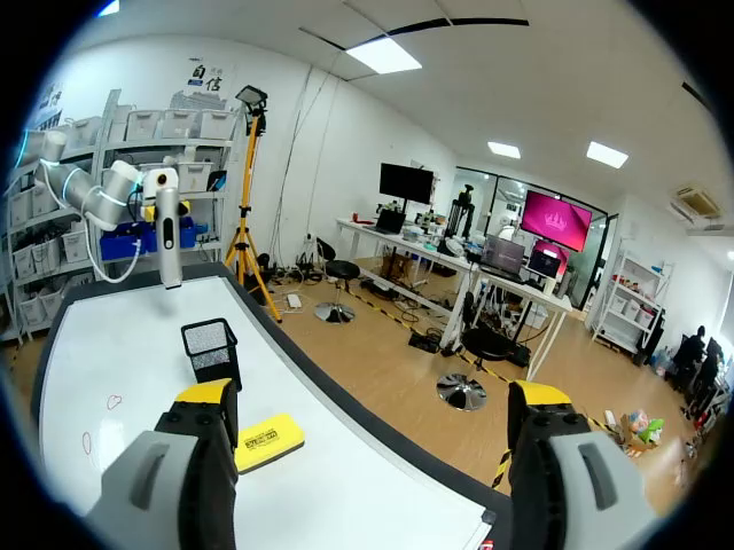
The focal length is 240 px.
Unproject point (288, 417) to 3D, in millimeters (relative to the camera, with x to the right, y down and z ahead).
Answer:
(-112, 182, 270)

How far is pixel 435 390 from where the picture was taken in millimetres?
1466

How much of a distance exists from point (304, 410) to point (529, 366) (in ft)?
7.26

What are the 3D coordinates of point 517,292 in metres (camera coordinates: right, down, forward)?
(0.975, 0.082, 1.420)

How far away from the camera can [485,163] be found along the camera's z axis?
4.85m

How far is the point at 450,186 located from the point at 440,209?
0.68m

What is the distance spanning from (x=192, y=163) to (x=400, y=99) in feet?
9.92

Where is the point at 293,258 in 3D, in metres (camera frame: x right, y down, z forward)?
(-1.013, -0.281, 2.944)

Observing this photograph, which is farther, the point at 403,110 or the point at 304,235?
the point at 403,110

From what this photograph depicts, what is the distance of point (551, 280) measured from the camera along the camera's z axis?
53.36 inches

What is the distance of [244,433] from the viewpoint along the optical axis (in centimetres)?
22.6

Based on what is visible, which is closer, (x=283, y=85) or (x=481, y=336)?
(x=481, y=336)

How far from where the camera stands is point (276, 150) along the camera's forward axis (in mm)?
2254

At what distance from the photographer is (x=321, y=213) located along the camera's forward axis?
9.985ft

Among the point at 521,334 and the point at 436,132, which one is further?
the point at 436,132

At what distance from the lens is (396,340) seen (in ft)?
6.42

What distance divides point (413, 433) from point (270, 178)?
8.782 ft

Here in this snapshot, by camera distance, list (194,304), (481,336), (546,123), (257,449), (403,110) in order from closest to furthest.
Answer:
(257,449) → (194,304) → (481,336) → (546,123) → (403,110)

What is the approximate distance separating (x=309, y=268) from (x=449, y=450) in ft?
8.34

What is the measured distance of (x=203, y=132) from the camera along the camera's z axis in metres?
1.19

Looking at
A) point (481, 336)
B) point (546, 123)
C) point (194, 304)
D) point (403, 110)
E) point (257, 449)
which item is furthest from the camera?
point (403, 110)

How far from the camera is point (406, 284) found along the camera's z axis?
124.44 inches

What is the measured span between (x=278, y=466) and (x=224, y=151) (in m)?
2.40
